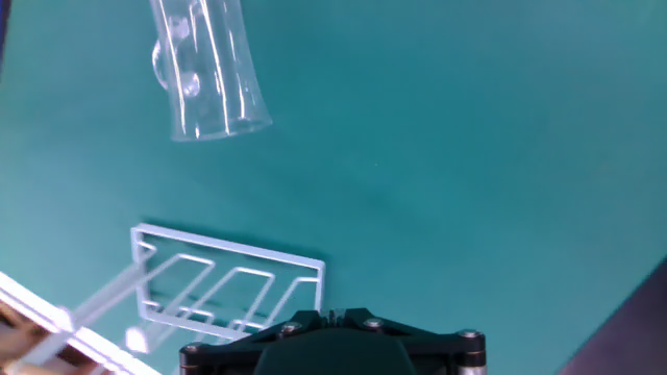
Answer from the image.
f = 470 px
[request] depth check: pixel (433, 269) vs pixel (170, 355), which is farther
[reply] pixel (170, 355)
[request] How far is pixel (141, 148) from where the picture was taken (centimetres)?
[reply] 52.3
[request] Tell me the distance between pixel (152, 318) and pixel (570, 144). (Unit: centimetres)
[reply] 52.9
